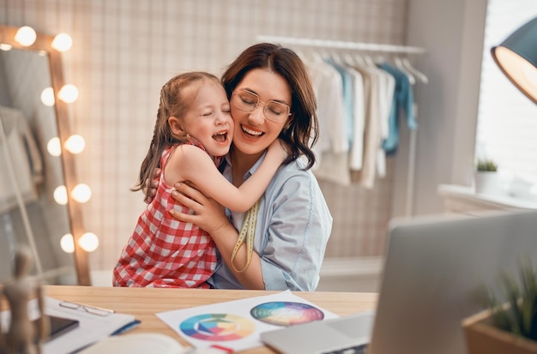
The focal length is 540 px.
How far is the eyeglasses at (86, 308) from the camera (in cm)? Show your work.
Edge pixels: (59, 302), (112, 313)
Physical size parallel to the image plane ≈ 10.5 cm
Size in pixels = √((112 − 59)² + (313 − 302)²) = 54 px
Distance = focal length × physical size ÷ size in pixels = 540 × 10.5 ÷ 54 = 105.0 cm
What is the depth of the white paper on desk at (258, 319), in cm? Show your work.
Edge pixels: (156, 314), (336, 316)
Physical size parallel to the image plane ≈ 33.7 cm
Size in pixels = √((336 − 156)² + (316 − 314)²) = 180 px
Distance = focal length × physical size ÷ size in pixels = 540 × 33.7 ÷ 180 = 101.1 cm
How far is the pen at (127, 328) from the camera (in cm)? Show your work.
Edge pixels: (110, 335), (139, 320)
Physical size parallel to the image plane ≈ 5.9 cm
Size in pixels = √((139 − 110)² + (335 − 320)²) = 33 px
Distance = focal length × physical size ÷ size in pixels = 540 × 5.9 ÷ 33 = 96.5 cm
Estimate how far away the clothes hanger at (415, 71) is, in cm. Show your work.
Edge pixels: (402, 59), (428, 82)
Physical size parallel to the image plane ≈ 22.7 cm
Size in pixels = √((428 − 402)² + (82 − 59)²) = 35 px
Distance = focal length × physical size ÷ size in pixels = 540 × 22.7 ÷ 35 = 350.2 cm
